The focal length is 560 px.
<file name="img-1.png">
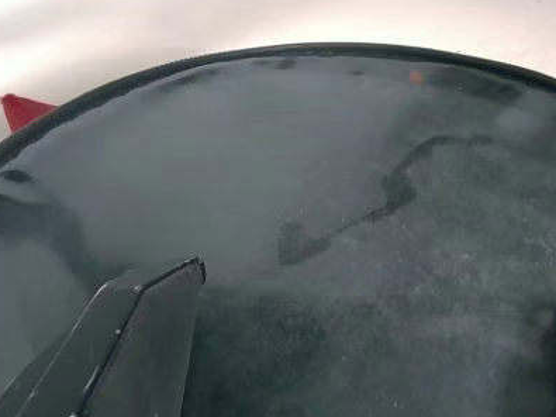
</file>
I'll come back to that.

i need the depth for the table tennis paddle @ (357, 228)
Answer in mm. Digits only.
127
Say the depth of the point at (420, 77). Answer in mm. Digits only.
169
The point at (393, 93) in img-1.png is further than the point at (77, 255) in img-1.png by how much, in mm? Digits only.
41
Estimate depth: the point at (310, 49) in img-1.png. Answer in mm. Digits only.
181
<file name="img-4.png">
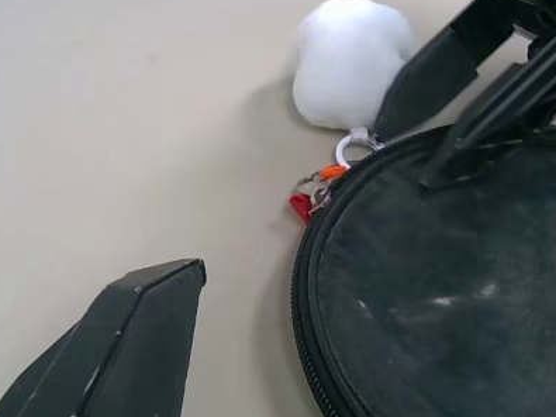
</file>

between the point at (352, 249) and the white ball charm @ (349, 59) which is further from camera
white ball charm @ (349, 59)
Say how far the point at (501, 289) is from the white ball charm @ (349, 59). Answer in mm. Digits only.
112
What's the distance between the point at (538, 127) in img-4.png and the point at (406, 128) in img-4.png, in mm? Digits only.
56
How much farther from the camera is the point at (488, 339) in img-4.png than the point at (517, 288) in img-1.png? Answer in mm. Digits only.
54
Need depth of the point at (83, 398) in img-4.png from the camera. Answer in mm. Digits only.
63
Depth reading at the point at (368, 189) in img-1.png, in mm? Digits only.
137
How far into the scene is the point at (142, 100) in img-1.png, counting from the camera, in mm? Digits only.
164
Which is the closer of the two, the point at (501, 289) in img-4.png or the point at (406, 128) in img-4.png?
point at (501, 289) in img-4.png
